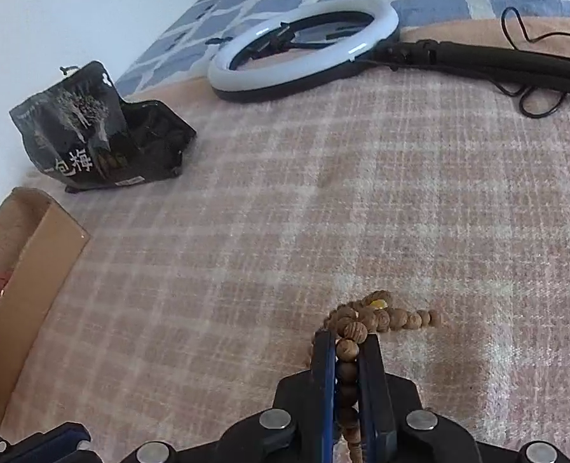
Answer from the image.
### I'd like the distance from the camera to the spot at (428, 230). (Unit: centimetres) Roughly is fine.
Somewhere near 24 cm.

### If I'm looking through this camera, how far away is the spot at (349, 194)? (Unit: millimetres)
280 mm from the camera.

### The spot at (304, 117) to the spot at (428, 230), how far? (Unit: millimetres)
Roughly 181 mm.

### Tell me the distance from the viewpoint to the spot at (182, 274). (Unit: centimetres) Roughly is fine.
Depth: 30 cm.

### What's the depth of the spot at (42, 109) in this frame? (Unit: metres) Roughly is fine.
It's roughly 0.37 m from the lens.

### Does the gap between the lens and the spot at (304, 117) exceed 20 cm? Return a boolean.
true

